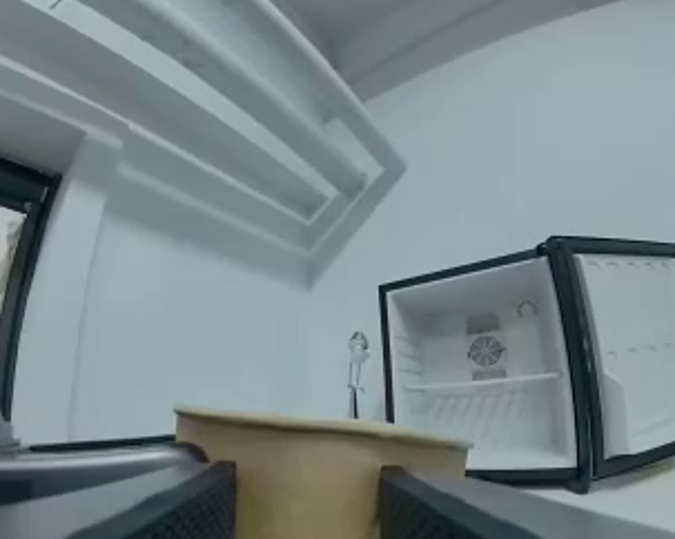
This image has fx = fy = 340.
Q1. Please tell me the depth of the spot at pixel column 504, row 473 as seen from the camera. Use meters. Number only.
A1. 0.572

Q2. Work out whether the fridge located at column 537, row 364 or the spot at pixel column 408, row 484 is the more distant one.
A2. fridge located at column 537, row 364

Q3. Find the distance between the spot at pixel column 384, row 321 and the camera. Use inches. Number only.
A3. 32.6

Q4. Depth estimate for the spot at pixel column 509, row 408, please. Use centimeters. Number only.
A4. 78.0

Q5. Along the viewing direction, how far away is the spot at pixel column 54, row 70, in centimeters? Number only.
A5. 76.2

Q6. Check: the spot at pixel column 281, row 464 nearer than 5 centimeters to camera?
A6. nope

